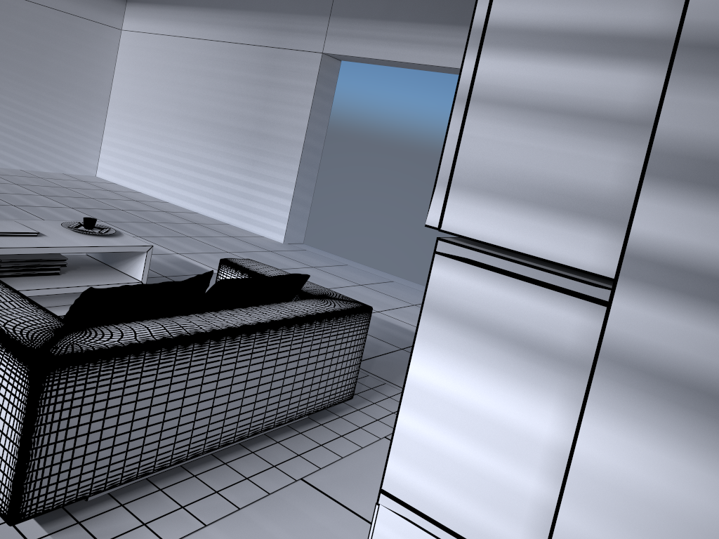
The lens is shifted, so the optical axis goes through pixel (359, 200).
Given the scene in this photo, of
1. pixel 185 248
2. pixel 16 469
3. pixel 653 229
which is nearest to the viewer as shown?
pixel 653 229

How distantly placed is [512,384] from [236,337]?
160 cm

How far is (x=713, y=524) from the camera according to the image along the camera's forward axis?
20.6 inches

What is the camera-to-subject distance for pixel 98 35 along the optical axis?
8.91 metres

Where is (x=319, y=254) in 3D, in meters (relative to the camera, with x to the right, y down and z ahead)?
(-0.46, 0.61, 7.01)

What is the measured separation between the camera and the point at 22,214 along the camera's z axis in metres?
5.81

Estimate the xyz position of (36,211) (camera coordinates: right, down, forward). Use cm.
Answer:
(-317, 11, 606)

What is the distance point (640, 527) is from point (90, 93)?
9598 millimetres

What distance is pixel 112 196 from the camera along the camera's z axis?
786 centimetres

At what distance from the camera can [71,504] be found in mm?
1948

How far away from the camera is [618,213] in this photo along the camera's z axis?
0.75 m

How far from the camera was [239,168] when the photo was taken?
25.0 feet

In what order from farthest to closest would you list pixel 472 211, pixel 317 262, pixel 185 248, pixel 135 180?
1. pixel 135 180
2. pixel 317 262
3. pixel 185 248
4. pixel 472 211

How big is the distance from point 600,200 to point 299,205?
6567 millimetres

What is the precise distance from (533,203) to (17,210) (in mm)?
6181

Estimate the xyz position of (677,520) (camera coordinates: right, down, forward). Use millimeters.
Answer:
(277, 279, 539)

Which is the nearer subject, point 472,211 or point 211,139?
point 472,211

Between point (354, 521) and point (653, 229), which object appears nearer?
point (653, 229)

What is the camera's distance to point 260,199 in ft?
24.3

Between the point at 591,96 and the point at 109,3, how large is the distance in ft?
31.0

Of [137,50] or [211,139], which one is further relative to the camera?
[137,50]

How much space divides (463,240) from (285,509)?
1663 mm

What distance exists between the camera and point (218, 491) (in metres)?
2.18
